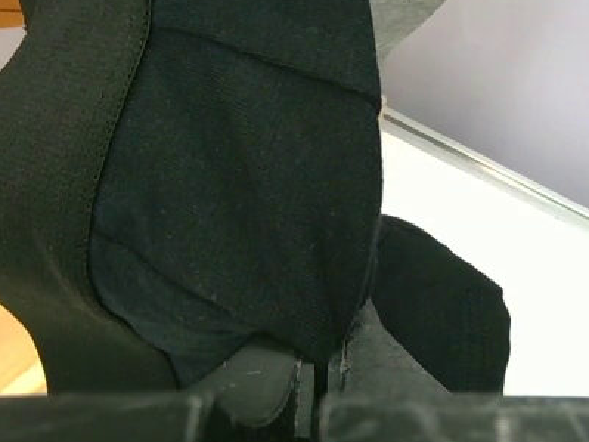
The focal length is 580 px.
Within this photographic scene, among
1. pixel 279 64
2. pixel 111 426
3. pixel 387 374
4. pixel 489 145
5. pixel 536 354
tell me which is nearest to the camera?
pixel 111 426

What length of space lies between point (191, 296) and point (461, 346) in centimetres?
8.0

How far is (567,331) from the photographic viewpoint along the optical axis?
0.43 m

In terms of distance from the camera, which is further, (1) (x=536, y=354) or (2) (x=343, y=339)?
(1) (x=536, y=354)

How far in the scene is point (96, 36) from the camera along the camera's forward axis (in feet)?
0.37

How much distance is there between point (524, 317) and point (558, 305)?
34mm

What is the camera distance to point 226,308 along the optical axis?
107mm

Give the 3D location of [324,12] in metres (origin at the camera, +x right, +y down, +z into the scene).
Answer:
(0.006, -0.039, 0.109)

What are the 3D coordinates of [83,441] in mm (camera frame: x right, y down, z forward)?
(-12, 12, 34)

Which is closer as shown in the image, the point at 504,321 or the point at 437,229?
the point at 504,321

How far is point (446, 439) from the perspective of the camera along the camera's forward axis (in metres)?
0.03

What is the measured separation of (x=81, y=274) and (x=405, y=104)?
0.55 metres

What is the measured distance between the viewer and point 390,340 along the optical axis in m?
0.10

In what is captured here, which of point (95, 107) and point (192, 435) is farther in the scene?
point (95, 107)

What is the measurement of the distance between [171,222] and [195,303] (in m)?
0.02

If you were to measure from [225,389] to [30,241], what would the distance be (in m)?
0.06

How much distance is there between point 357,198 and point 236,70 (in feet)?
0.11

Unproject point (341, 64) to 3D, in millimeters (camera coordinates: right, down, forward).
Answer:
(9, -30, 109)

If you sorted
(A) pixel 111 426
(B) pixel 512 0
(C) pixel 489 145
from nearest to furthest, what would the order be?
(A) pixel 111 426 < (B) pixel 512 0 < (C) pixel 489 145

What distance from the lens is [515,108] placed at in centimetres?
54.4

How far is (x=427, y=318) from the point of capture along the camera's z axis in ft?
0.50

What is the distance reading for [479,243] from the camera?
0.48 meters

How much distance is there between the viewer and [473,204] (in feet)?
1.68
